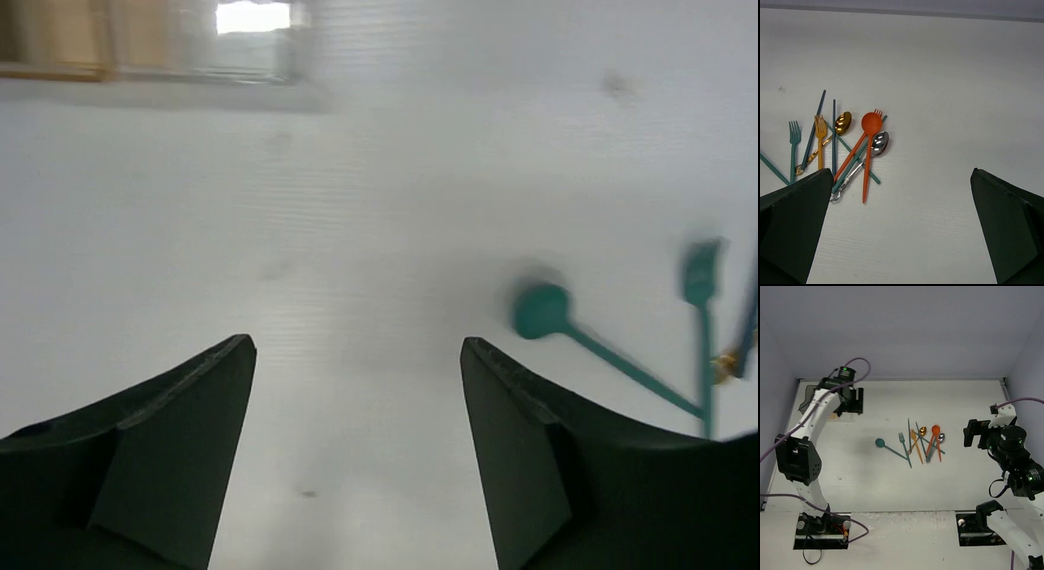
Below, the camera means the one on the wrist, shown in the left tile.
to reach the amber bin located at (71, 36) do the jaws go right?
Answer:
No
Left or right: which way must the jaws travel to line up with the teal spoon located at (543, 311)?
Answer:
right
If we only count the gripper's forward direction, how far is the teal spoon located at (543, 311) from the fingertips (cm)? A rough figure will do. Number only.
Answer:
10
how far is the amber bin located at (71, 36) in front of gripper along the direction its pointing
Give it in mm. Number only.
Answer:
192
